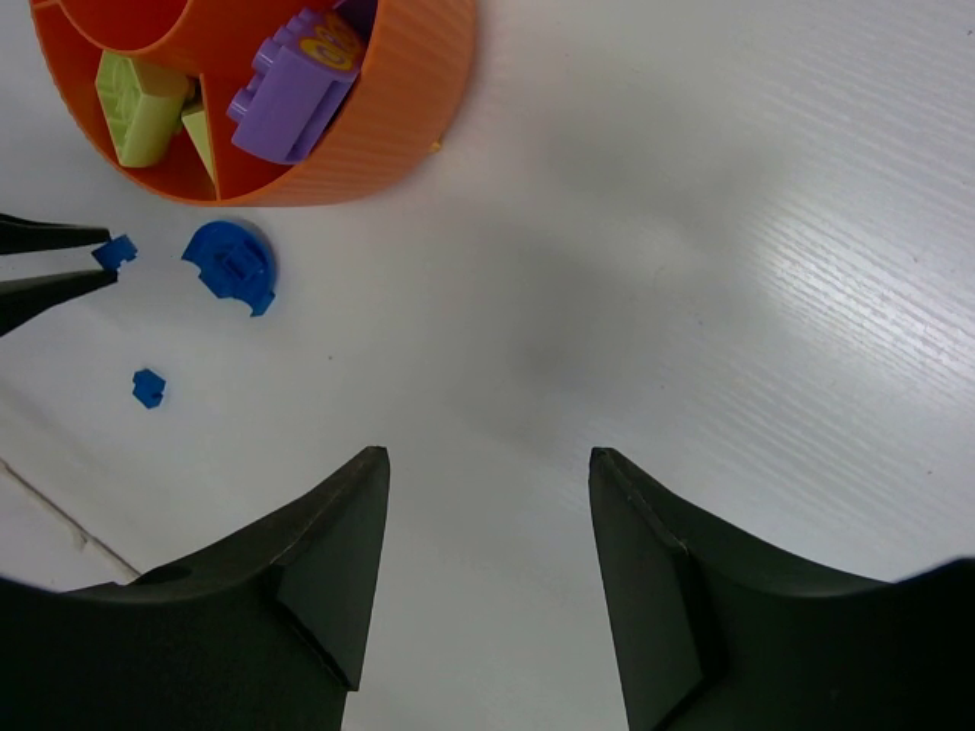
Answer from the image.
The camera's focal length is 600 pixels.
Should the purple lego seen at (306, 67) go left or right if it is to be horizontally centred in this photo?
Right
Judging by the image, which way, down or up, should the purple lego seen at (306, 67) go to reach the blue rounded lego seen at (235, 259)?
Down
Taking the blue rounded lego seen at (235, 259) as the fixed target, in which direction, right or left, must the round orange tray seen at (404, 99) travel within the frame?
Left
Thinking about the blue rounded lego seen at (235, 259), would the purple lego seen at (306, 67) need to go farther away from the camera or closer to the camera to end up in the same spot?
Farther
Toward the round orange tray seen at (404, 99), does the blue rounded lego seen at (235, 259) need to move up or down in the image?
Up
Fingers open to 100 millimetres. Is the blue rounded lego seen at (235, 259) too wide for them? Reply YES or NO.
NO
